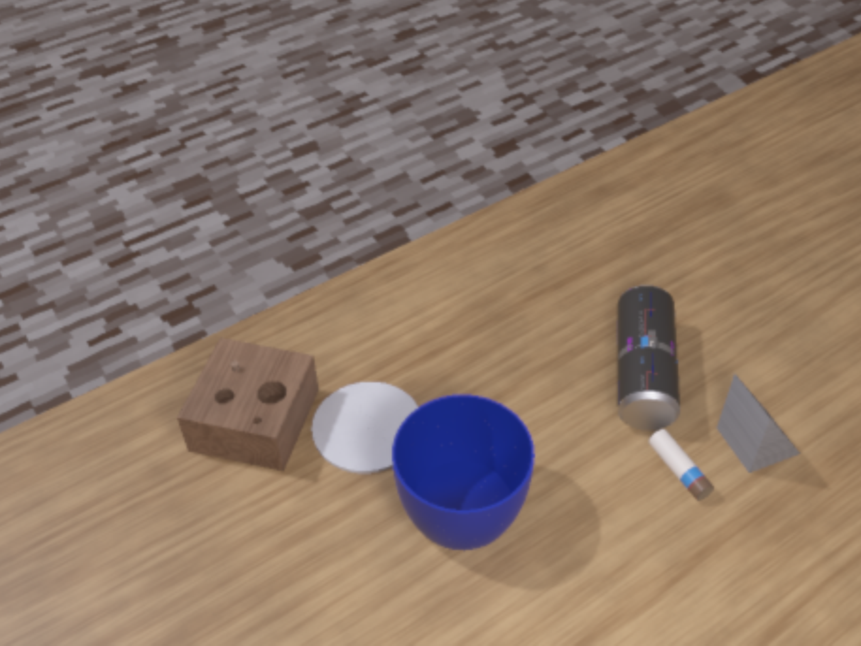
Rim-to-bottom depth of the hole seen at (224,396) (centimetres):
1.1
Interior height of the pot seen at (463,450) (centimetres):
7.4
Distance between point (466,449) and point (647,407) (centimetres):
15.7
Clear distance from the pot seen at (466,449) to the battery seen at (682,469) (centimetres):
12.0
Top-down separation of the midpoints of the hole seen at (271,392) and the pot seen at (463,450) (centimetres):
17.8
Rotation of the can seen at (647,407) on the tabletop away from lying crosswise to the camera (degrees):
83
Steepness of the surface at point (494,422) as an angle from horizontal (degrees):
86
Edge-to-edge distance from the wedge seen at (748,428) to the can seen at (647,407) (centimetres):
3.6
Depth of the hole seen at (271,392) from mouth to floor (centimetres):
1.9
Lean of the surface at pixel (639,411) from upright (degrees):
0
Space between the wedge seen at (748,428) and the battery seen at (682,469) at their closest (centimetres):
4.1
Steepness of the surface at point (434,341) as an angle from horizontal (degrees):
0
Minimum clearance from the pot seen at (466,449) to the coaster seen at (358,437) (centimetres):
2.0
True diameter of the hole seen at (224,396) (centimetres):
1.6
